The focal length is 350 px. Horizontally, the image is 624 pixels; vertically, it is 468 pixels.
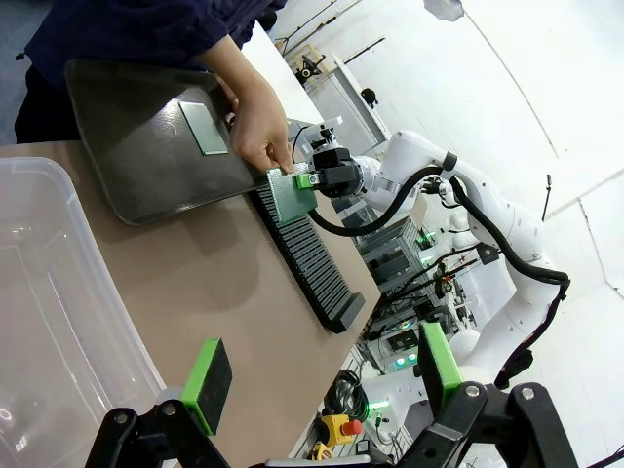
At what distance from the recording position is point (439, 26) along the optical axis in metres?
3.440

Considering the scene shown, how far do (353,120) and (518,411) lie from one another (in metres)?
4.075

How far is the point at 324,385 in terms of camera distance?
680 millimetres

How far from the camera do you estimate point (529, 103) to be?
3.295 meters

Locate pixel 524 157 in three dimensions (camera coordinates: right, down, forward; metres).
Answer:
(2.443, -0.942, 3.502)

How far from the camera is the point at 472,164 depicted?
3763 mm

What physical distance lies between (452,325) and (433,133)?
7.593ft

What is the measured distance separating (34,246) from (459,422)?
444 millimetres

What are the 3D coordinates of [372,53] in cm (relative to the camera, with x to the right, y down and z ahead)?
(73.4, -224.9, 383.5)

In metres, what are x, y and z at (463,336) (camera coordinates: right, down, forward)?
(0.431, 0.278, 0.920)

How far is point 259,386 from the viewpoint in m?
0.539

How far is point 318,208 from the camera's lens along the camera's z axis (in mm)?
1065

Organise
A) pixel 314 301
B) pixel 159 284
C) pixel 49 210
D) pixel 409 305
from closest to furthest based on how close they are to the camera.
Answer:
pixel 49 210 → pixel 159 284 → pixel 314 301 → pixel 409 305

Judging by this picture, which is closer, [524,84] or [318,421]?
[318,421]

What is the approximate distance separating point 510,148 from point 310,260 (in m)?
3.707

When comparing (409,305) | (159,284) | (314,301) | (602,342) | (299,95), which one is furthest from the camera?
(602,342)

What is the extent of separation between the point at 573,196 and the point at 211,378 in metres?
4.527

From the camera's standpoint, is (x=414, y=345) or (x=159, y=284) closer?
(x=159, y=284)

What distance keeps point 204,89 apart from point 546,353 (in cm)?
445.9

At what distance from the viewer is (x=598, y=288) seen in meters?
3.430

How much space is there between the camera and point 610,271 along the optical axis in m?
3.303

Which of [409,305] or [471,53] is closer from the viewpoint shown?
[409,305]

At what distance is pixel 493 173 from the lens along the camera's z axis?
3.693 m
